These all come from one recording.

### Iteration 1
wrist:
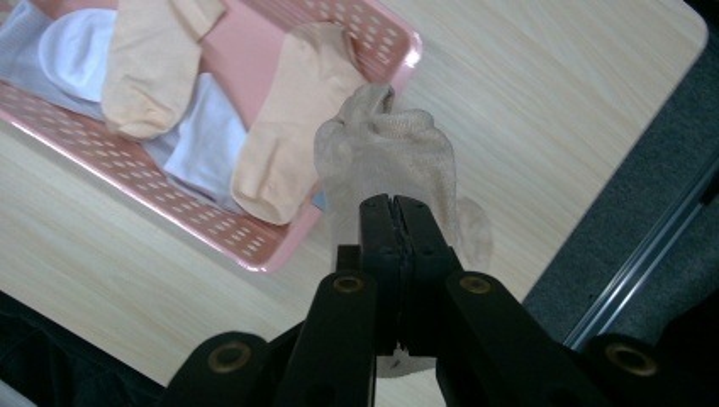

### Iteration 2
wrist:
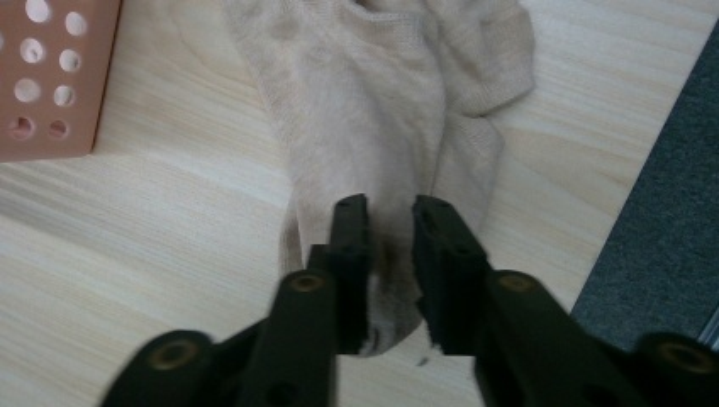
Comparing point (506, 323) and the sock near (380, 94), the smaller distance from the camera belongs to point (506, 323).
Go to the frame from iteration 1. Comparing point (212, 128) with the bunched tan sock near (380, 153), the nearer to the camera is the bunched tan sock near (380, 153).
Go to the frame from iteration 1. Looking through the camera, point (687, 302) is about 109.0 cm away.
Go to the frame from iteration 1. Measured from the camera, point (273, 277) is 35.1 cm away.
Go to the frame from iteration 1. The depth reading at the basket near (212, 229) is 27.9 cm.
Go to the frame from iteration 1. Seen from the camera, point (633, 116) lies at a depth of 36.7 cm.
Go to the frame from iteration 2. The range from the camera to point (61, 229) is 19.2 cm.
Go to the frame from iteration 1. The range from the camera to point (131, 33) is 31.3 cm.
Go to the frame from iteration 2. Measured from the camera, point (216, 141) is 17.3 cm away.
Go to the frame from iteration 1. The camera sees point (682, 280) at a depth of 108.3 cm.
